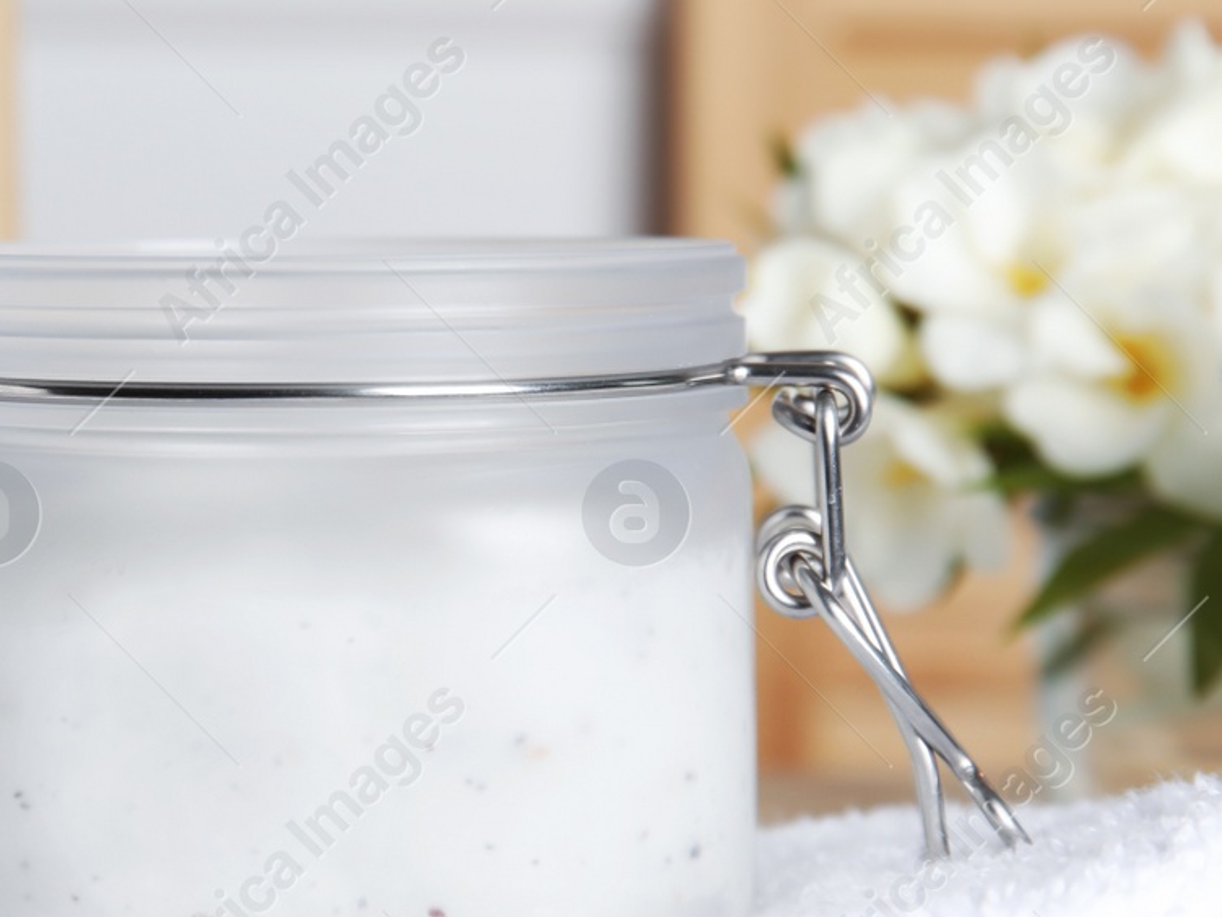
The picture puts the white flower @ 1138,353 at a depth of 47 centimeters.
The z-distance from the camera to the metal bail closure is 36 centimeters.
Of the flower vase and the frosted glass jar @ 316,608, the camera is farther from the flower vase.
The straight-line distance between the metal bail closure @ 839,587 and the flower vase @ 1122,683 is 15 centimeters.
